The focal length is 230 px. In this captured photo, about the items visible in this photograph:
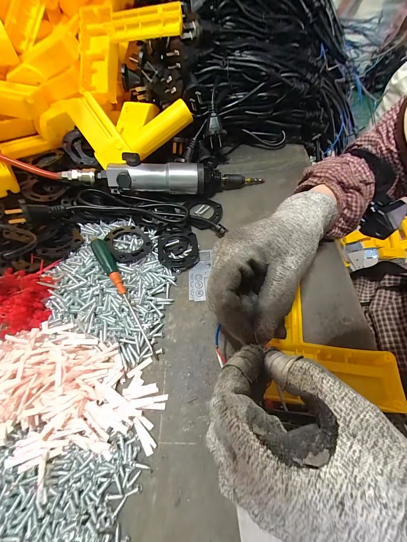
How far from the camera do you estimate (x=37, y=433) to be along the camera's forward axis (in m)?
0.19

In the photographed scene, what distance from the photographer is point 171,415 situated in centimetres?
20.8

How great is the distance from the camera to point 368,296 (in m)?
0.42

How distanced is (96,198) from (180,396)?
279 millimetres

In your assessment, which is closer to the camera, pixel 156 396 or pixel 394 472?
pixel 394 472

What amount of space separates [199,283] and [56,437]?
187 mm

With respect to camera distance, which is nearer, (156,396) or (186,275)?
(156,396)

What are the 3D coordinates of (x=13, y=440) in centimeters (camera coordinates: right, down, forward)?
(-15.9, 14.2, 19.4)

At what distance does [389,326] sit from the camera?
1.107ft

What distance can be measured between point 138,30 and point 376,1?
2.36m

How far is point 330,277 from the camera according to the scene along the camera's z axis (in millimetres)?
258

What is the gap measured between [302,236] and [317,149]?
0.31 metres

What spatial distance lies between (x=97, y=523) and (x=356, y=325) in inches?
10.59

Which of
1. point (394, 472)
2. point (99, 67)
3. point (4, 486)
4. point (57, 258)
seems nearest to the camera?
point (394, 472)

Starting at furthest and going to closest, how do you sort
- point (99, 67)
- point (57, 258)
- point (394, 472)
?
1. point (99, 67)
2. point (57, 258)
3. point (394, 472)

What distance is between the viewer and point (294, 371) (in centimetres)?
13.5

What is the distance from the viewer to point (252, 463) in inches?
4.10

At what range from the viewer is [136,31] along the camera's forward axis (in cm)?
32.5

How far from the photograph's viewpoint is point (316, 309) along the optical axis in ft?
0.80

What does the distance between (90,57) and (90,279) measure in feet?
1.08

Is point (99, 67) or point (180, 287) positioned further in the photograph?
point (99, 67)

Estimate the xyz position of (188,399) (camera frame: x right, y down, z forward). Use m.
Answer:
(-0.013, 0.118, 0.213)

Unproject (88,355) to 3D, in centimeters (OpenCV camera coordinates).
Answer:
(-11.3, 8.3, 22.7)
